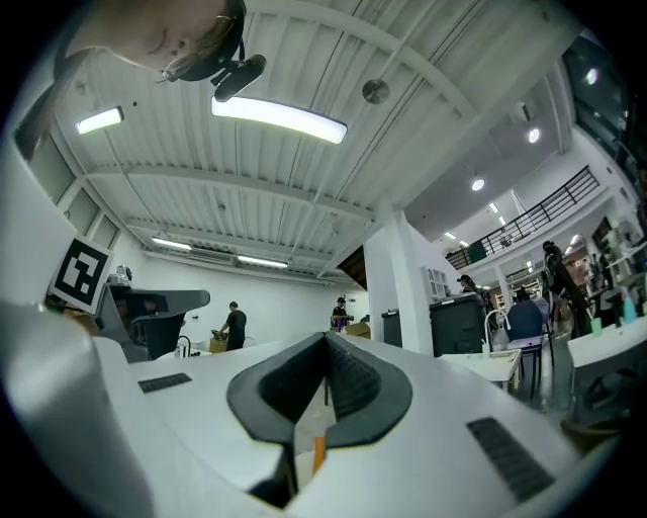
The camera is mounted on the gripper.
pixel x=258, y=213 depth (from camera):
2.52 metres
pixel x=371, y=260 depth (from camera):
2.69 metres
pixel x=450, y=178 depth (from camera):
3.68 metres
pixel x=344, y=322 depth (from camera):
3.24 metres
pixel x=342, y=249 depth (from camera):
3.20 metres
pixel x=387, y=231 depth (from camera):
1.93 metres
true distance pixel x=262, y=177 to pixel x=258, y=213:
0.82 metres
